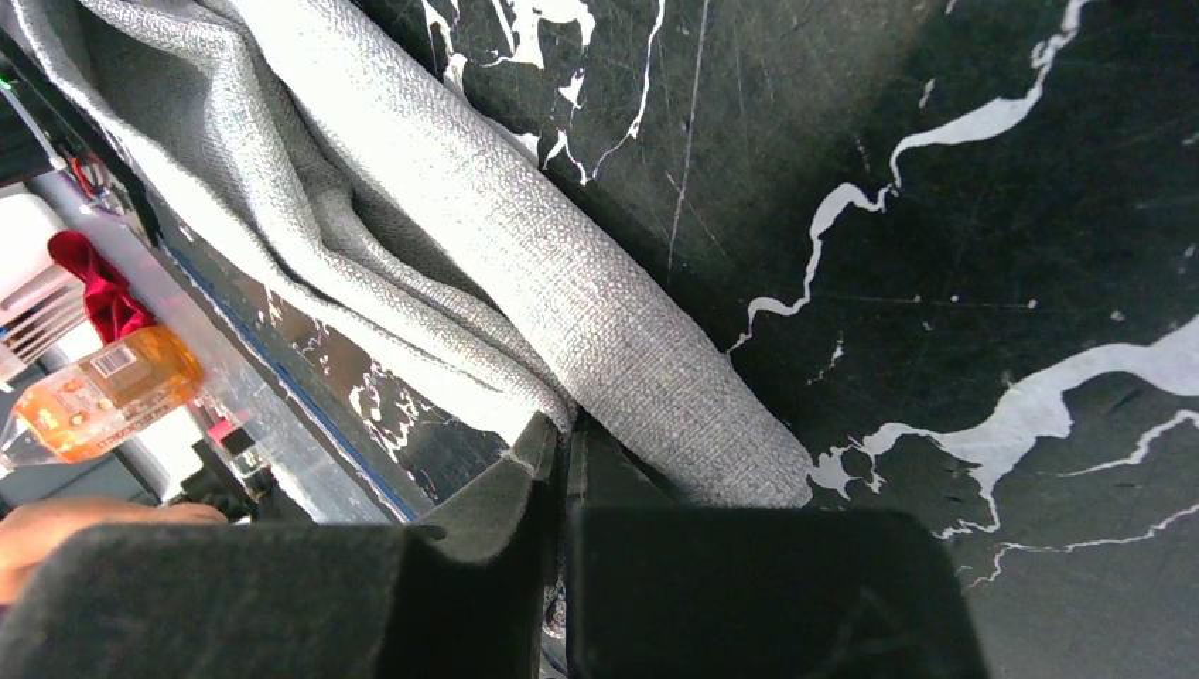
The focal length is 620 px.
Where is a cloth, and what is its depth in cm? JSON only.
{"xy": [235, 92], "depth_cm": 13.4}
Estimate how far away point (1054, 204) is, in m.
0.067
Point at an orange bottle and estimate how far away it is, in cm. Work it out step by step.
Position in the image: (89, 403)
Edge pixels: (72, 365), (114, 446)
Size in the image = √((114 - 72)² + (446 - 365)²) = 91 px
Actual size ≈ 9.2 cm
Depth = focal length × actual size / size in the image = 620 × 9.2 / 91 = 62.7 cm
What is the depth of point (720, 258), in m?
0.103
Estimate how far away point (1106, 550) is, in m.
0.087
